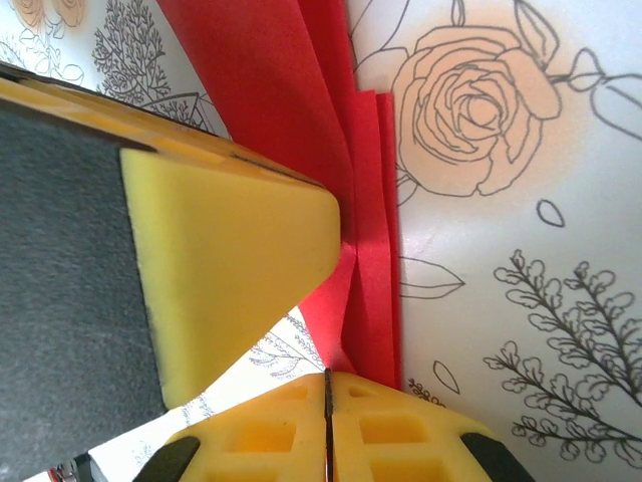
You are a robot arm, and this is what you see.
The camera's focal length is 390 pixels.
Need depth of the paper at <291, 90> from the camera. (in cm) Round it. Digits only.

8

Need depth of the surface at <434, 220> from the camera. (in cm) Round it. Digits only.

7

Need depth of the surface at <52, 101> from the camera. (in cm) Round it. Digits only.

5

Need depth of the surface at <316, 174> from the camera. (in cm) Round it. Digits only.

8

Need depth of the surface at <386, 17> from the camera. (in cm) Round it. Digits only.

6

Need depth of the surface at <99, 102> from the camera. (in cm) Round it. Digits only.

7

